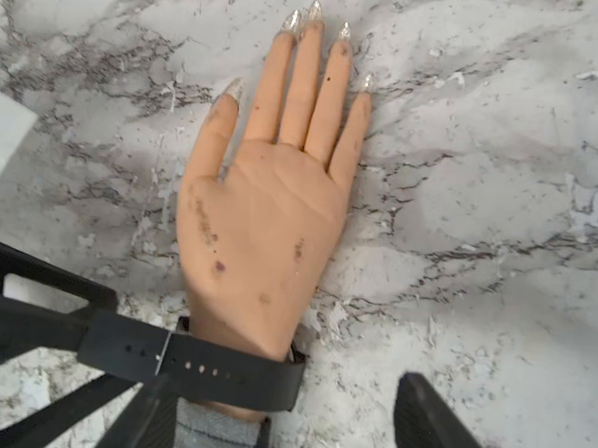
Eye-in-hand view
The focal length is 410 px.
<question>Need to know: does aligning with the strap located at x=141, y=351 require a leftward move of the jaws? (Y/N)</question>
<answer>Y</answer>
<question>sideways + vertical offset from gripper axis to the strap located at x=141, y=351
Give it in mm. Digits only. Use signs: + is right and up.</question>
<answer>(-53, -46)</answer>
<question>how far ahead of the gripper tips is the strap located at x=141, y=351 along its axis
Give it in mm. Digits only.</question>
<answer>52</answer>
